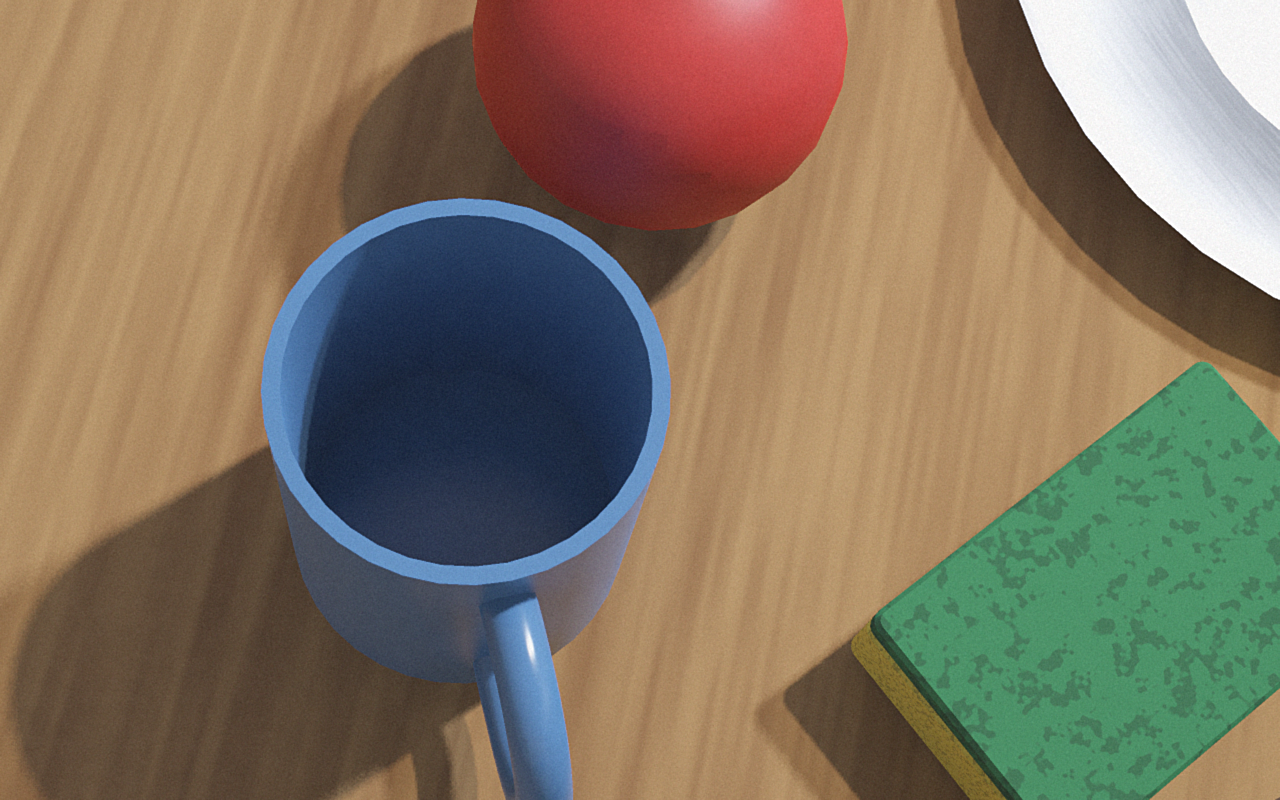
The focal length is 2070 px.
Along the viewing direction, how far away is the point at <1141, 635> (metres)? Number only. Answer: 0.398
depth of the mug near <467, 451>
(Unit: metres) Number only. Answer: 0.420
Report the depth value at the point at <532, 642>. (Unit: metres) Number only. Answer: 0.338
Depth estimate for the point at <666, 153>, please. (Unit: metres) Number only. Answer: 0.392
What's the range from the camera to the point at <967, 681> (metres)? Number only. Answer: 0.392
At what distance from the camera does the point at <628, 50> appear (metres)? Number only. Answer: 0.384
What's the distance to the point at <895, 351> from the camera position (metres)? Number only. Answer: 0.440
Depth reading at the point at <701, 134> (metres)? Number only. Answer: 0.390
